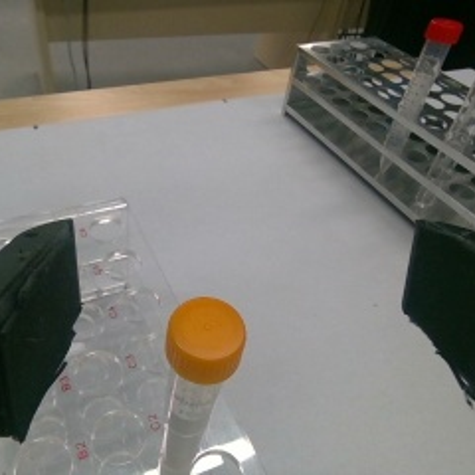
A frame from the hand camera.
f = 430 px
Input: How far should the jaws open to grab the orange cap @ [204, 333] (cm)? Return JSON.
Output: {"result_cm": 2.0}
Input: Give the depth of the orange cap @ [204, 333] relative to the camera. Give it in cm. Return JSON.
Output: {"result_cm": 11.1}
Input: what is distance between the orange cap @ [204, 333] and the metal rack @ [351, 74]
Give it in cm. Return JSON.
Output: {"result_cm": 33.9}
